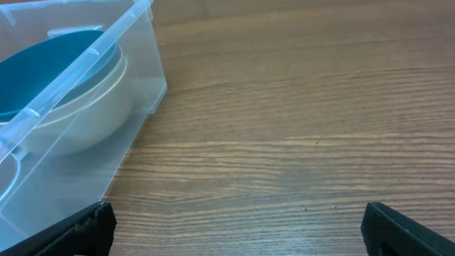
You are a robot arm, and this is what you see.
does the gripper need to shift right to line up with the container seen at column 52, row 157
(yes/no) No
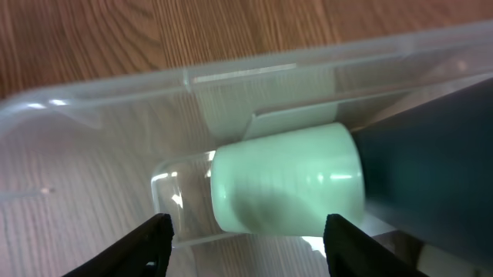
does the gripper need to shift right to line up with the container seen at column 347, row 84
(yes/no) Yes
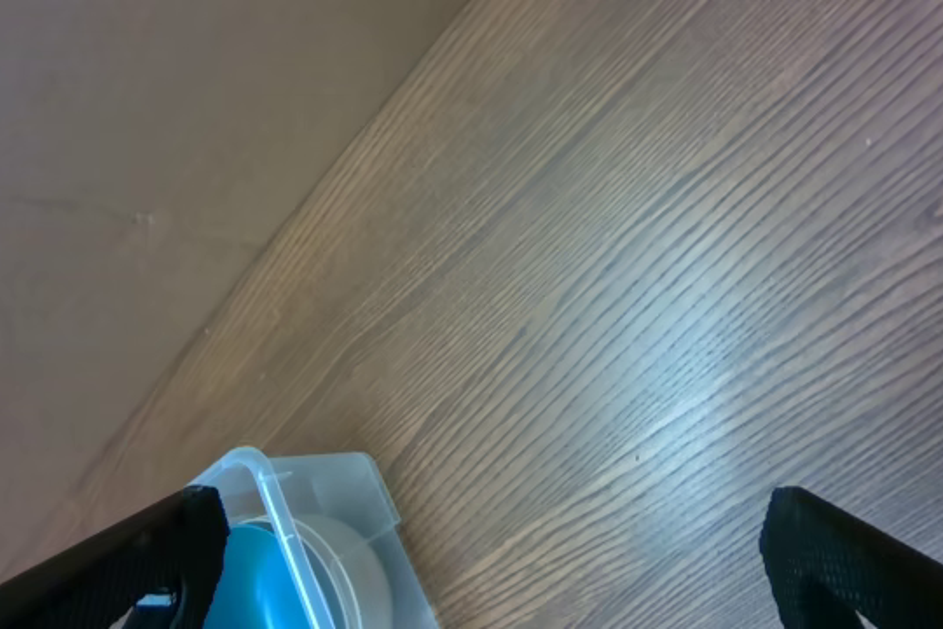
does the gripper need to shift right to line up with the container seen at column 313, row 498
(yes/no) No
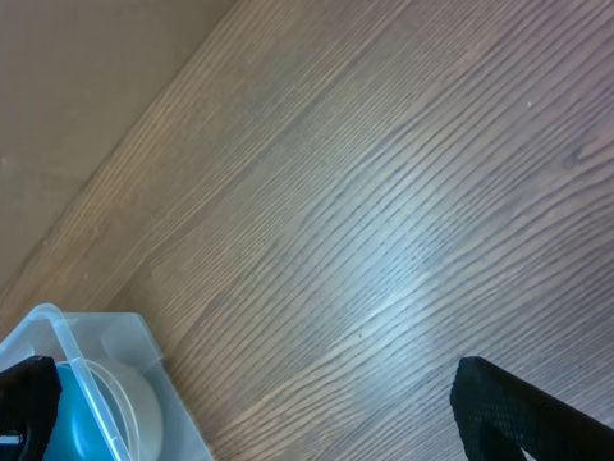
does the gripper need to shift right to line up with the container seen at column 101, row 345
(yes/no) No
